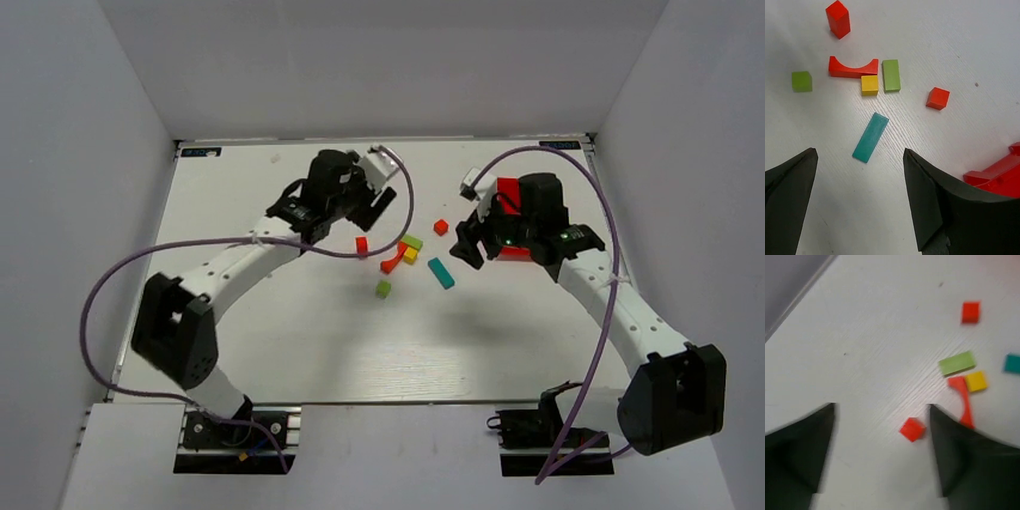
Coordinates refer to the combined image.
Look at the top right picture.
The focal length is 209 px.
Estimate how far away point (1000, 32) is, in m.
0.355
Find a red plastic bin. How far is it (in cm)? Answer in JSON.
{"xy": [1009, 170], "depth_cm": 25.0}
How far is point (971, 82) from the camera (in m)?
0.343
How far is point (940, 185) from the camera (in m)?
0.085
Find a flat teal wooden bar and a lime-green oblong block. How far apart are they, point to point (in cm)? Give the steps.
Flat teal wooden bar: at (869, 137), depth ≈ 31.9 cm
Lime-green oblong block: at (891, 74), depth ≈ 32.8 cm
Gap across the image ≈ 10.4 cm
Depth gap = 32.8 - 31.9 = 0.9 cm
Total distance = √(gap across the image² + depth gap²) = √(10.4² + 0.9²) = 10.4 cm
